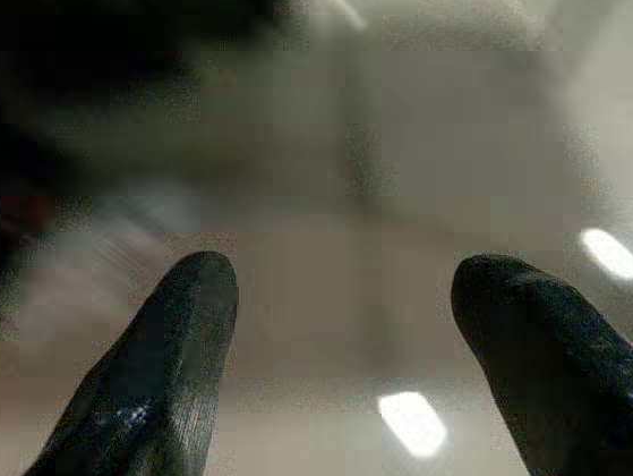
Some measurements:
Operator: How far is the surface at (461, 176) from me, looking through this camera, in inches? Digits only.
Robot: 32.4
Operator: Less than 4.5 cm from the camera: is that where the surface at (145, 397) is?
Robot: no
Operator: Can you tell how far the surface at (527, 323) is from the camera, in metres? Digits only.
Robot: 0.074
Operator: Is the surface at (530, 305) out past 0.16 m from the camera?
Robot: no
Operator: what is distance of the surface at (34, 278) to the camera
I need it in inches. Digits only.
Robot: 31.0
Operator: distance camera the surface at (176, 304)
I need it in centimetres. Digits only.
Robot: 7.2
